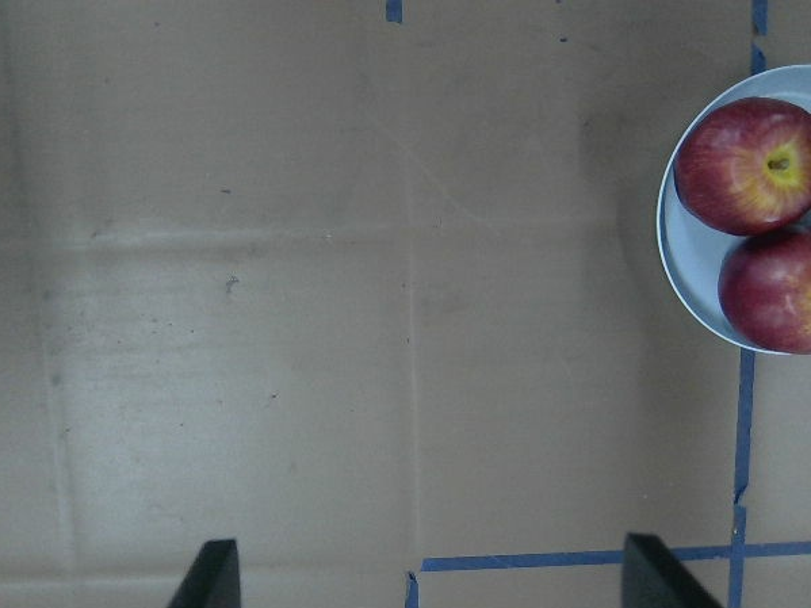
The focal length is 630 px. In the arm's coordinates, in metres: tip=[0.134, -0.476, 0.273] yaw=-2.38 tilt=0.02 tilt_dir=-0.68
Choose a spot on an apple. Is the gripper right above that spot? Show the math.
Apple: pixel (743, 163)
Spot straight below the gripper: (400, 379)
Offset right in the image ≈ 0.189 m
Offset up in the image ≈ 0.132 m
Image right, in the arm's axes = (cos(yaw), sin(yaw)) = (cos(-2.38), sin(-2.38)) = (-0.724, -0.690)
Image up, in the arm's axes = (-sin(yaw), cos(yaw)) = (0.690, -0.724)
Move = offset right · image right + offset up · image up = 0.189 · (-0.724, -0.690) + 0.132 · (0.690, -0.724) = (-0.046, -0.226) m
Target = tip + move = (0.134, -0.476) + (-0.046, -0.226) = (0.088, -0.702) m
Length of the move = √((-0.046)² + (-0.226)²) = 0.231 m
Lined up (within 0.02 m)? 0.231 ≥ 0.02, so no
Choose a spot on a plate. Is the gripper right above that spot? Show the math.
Plate: pixel (695, 249)
Spot straight below the gripper: (400, 379)
Offset right in the image ≈ 0.194 m
Offset up in the image ≈ 0.086 m
Image right, in the arm's axes = (cos(yaw), sin(yaw)) = (cos(-2.38), sin(-2.38)) = (-0.724, -0.690)
Image up, in the arm's axes = (-sin(yaw), cos(yaw)) = (0.690, -0.724)
Move = offset right · image right + offset up · image up = 0.194 · (-0.724, -0.690) + 0.086 · (0.690, -0.724) = (-0.081, -0.196) m
Target = tip + move = (0.134, -0.476) + (-0.081, -0.196) = (0.053, -0.672) m
Length of the move = √((-0.081)² + (-0.196)²) = 0.212 m
Lined up (within 0.02 m)? 0.212 ≥ 0.02, so no
